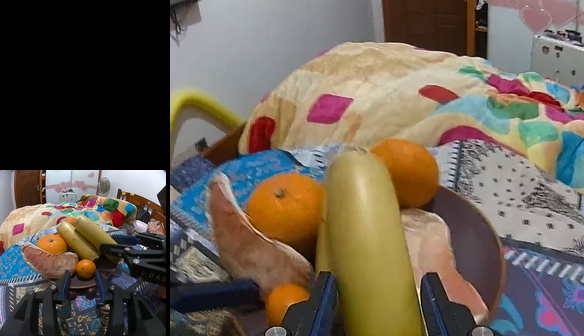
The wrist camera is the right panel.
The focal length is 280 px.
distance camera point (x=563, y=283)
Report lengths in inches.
6.4
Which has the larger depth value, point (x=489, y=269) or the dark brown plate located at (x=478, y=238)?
dark brown plate located at (x=478, y=238)
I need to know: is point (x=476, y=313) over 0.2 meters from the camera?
No.
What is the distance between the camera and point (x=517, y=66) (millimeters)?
1683
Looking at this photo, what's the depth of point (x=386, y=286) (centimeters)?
10.5
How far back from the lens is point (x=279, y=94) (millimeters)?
692
